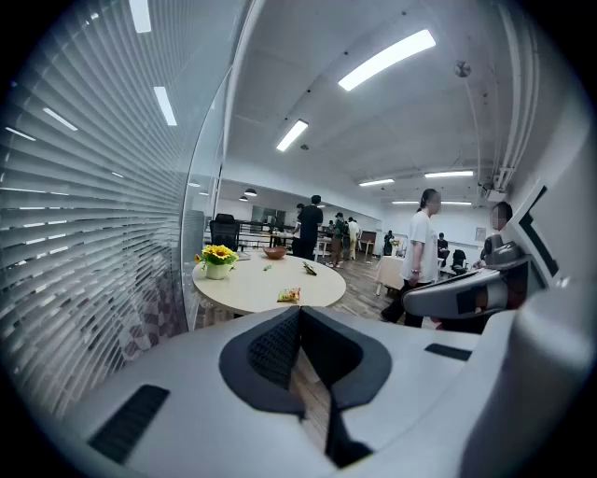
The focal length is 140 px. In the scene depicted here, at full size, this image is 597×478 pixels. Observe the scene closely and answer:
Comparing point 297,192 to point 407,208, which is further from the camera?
point 407,208

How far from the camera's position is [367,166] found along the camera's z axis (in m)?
4.342

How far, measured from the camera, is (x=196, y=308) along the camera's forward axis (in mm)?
1205

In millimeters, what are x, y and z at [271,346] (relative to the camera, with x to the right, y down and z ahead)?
(-15, 62, 69)

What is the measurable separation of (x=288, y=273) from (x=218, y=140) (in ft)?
6.601

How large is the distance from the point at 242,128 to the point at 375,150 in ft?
12.391

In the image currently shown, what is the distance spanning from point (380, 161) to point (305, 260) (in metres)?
4.491

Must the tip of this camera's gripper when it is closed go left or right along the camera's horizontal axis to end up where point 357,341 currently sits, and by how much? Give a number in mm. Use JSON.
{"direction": "right", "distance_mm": 21}

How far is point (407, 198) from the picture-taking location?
5405mm

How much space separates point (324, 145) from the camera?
146.60 inches

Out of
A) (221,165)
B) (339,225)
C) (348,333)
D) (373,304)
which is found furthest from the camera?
(339,225)

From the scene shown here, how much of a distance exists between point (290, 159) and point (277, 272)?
4225 mm

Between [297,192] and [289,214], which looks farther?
[289,214]

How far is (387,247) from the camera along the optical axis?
203.99 inches

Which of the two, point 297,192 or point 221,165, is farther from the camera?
point 297,192

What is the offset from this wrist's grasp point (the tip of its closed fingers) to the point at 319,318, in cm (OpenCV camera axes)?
(0.6, -0.1, -2.4)

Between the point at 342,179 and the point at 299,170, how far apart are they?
6.038 ft

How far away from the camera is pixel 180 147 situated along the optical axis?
1.721 feet

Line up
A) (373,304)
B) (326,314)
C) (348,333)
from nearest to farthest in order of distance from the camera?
(348,333) → (326,314) → (373,304)

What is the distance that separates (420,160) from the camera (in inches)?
121.92

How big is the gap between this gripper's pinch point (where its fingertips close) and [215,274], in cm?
68.2

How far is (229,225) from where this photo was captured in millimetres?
2358

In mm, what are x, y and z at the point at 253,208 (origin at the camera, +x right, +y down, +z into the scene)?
(-1591, -1082, 4758)

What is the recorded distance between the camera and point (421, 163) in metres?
3.240

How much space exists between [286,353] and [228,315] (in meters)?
1.633

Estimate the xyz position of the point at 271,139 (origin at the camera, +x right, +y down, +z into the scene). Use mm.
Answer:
(-772, -2900, 3551)

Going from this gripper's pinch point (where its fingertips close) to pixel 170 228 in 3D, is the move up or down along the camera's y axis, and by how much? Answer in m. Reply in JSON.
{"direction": "up", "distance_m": 0.114}
